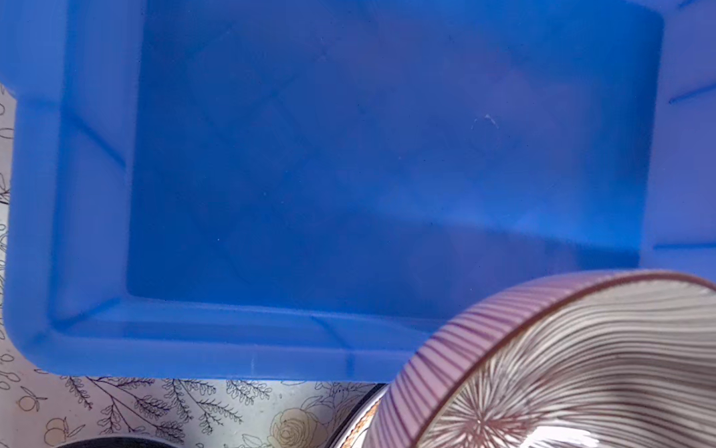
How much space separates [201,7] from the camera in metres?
0.244

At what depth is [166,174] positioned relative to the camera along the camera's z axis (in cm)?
23.3

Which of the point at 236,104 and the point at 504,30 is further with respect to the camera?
the point at 504,30

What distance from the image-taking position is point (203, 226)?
0.236 m

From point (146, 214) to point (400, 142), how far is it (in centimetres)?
14.3

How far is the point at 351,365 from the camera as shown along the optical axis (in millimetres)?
160

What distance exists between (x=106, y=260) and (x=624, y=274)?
0.623ft

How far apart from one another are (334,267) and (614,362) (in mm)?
159

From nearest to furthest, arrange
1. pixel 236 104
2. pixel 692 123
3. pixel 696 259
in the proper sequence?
pixel 236 104
pixel 696 259
pixel 692 123

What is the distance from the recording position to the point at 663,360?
0.114 meters

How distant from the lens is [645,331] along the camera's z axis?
111 mm

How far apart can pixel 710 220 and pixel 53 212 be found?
1.132 feet

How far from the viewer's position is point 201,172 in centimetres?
23.8

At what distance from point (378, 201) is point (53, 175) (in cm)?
16.4

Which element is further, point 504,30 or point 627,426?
point 504,30

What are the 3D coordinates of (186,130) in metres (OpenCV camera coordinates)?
(-0.087, -0.043, 0.238)

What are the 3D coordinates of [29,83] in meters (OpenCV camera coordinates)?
(-0.095, -0.037, 0.138)

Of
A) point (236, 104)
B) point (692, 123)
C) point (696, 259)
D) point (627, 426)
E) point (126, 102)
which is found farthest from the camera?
point (692, 123)

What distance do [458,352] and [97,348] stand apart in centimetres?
11.5

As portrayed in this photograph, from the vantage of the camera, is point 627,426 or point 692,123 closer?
point 627,426

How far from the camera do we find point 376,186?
26.6cm

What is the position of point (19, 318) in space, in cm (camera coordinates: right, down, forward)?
(-10.0, 2.7, 13.1)

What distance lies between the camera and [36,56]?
0.456 ft
